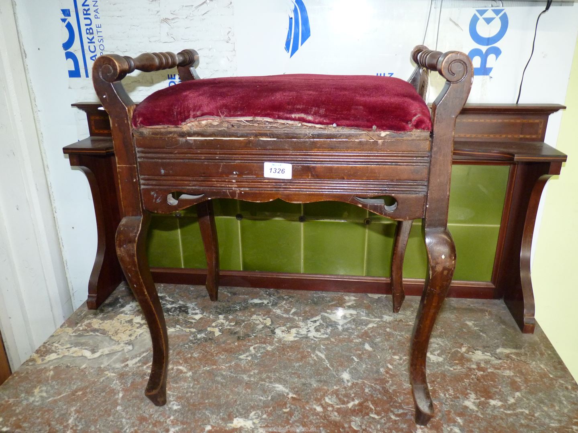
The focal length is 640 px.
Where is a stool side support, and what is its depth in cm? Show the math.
Position in the image: (438, 212)
Edges: (421, 422), (450, 53)
Size in the image = √((450 − 421)² + (422 − 53)²) = 370 px
Actual size ≈ 54.0 cm
Depth = focal length × actual size ÷ size in the image = 640 × 54.0 ÷ 370 = 93.4 cm
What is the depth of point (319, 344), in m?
1.23
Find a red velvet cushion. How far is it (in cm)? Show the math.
Position in the image: (292, 102)
Edges: (139, 104), (426, 106)
Size in the image = √((426 − 139)² + (106 − 104)²) = 287 px
Actual size ≈ 41.0 cm
Depth = focal length × actual size ÷ size in the image = 640 × 41.0 ÷ 287 = 91.4 cm
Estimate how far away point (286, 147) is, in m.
0.92
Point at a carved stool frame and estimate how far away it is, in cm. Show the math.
Position in the image: (312, 181)
Edges: (118, 175), (448, 199)
Size in the image = √((448 − 118)² + (199 − 175)²) = 331 px
Actual size ≈ 48.5 cm
Depth = focal length × actual size ÷ size in the image = 640 × 48.5 ÷ 331 = 93.8 cm
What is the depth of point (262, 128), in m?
0.92
